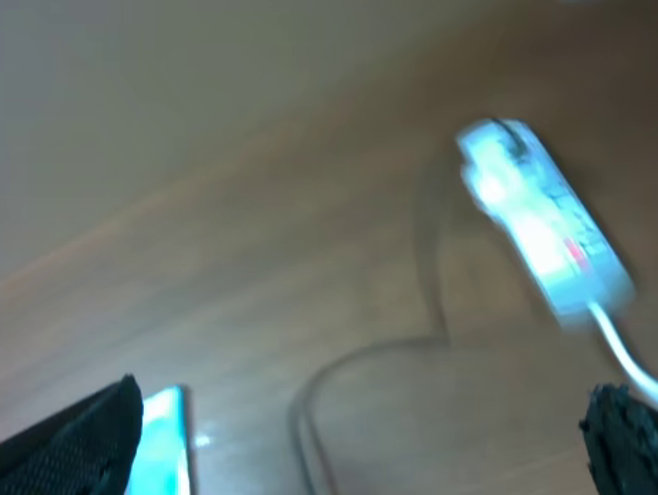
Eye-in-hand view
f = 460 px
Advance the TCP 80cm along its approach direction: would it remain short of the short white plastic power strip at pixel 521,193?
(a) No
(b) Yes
a
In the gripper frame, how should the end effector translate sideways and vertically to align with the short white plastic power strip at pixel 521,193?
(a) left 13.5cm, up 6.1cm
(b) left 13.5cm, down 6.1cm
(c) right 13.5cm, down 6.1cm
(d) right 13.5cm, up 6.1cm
c
